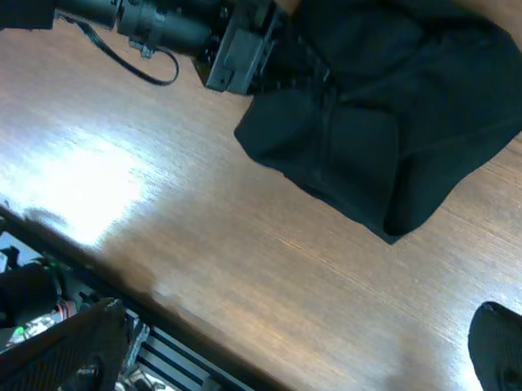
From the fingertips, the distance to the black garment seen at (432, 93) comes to 26.4 cm.
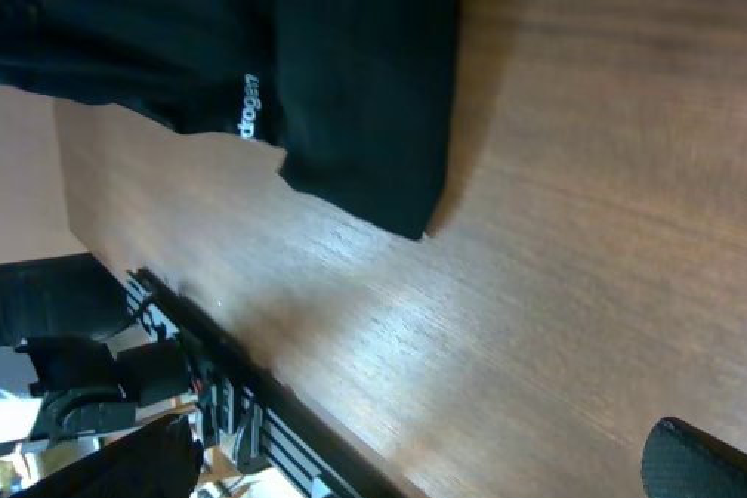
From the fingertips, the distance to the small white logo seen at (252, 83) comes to 29.3 cm.
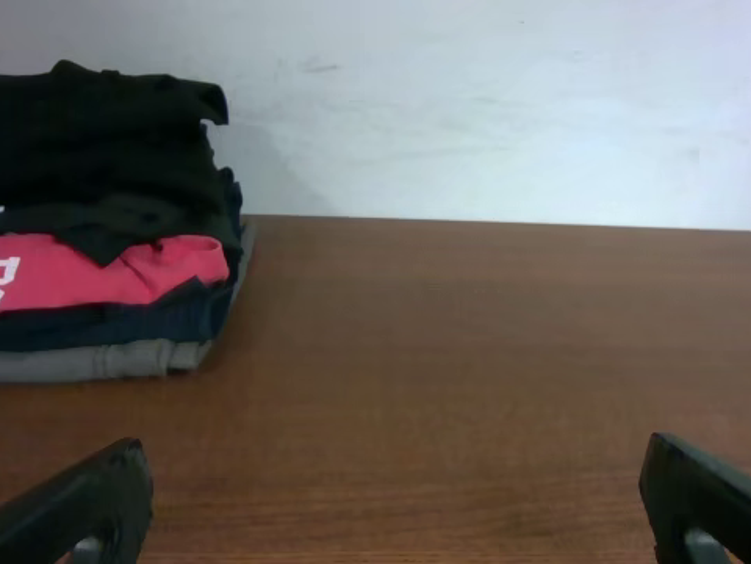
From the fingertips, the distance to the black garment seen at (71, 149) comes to 36.1 cm.
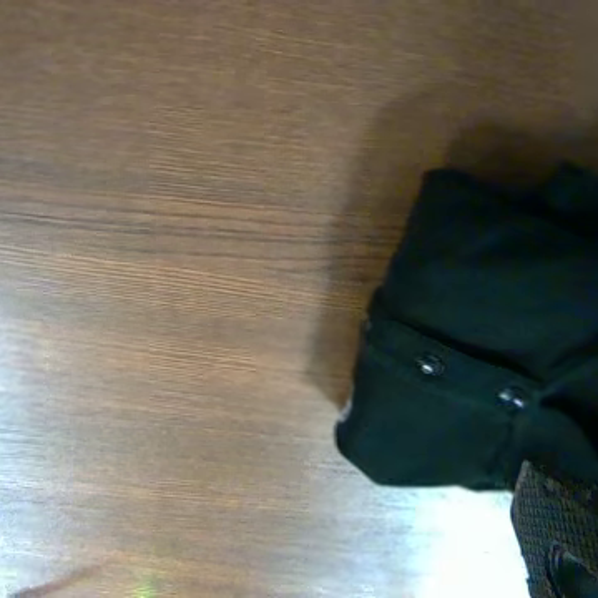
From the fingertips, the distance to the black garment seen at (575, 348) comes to 20.9 cm.
